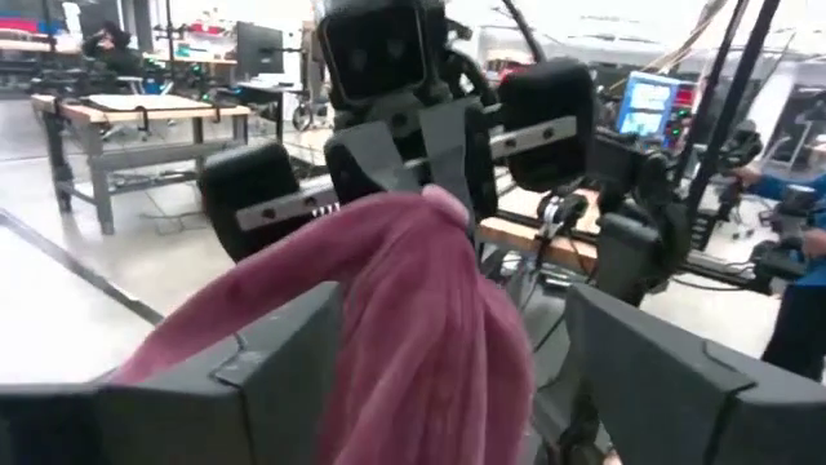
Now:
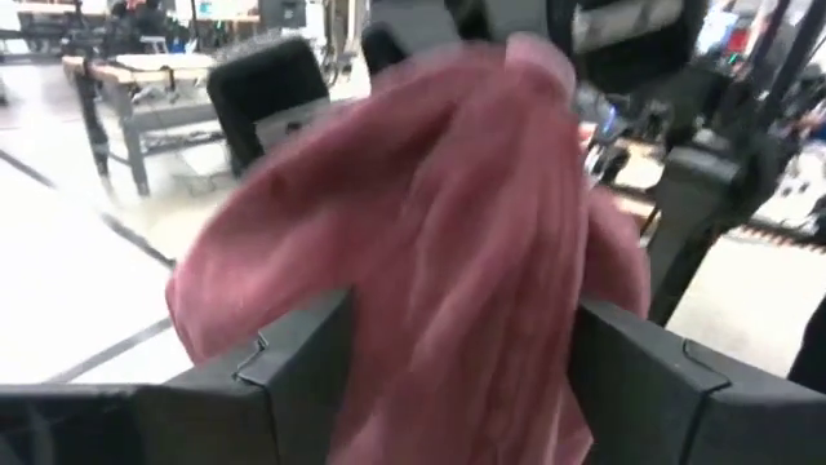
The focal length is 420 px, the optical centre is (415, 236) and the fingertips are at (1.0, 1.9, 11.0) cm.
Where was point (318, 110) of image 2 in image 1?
[289, 199]
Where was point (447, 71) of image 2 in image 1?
[378, 205]
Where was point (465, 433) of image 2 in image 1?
out of view
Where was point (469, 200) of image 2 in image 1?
[395, 301]
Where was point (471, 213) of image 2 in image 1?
[397, 310]
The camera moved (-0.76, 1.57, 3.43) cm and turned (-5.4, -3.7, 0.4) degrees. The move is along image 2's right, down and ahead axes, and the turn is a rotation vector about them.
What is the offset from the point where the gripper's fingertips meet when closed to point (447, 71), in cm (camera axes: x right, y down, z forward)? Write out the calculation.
Match in image 1: (378, 205)
Lens distortion: small
Without the rotation = (378, 205) rotated by (5.4, 3.7, -0.4) degrees = (405, 165)
Shift in y = 165 − 71 = 94 px
Pixels from centre = 165 − 236 = -71 px
Depth = (focal length × move down − pixels from centre × move ahead) ÷ shift = (420 × 1.57 − (-71) × 3.43) ÷ 94 = (659.4 − (-243.53)) ÷ 94 = 902.93 ÷ 94 = 9.6 cm
Right of the camera = (x − centre x) × depth ÷ focal length = (447 − 415) × 9.6 ÷ 420 = 0.7 cm
Down from the camera = (y − centre y) × depth ÷ focal length = (71 − 236) × 9.6 ÷ 420 = -3.8 cm
From the fingertips = (right, down, depth) − fingertips = (0.7, -3.8, 9.6) − (1.0, 1.9, 11.0) = (-0.3, -5.7, -1.4) cm
Between the fingers? no
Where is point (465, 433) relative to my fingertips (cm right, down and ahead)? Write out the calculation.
Match in image 1: out of view, so can't triangulate
Depth ≈ 9.0 cm
Right of the camera = (x − centre x) × depth ÷ focal length = (465 − 415) × 9.0 ÷ 420 = 1.1 cm
Down from the camera = (y − centre y) × depth ÷ focal length = (433 − 236) × 9.0 ÷ 420 = 4.2 cm
From the fingertips = (right, down, depth) − fingertips = (1.1, 4.2, 9.0) − (1.0, 1.9, 11.0) = (0.1, 2.3, -2.0) cm
Between the fingers? maybe
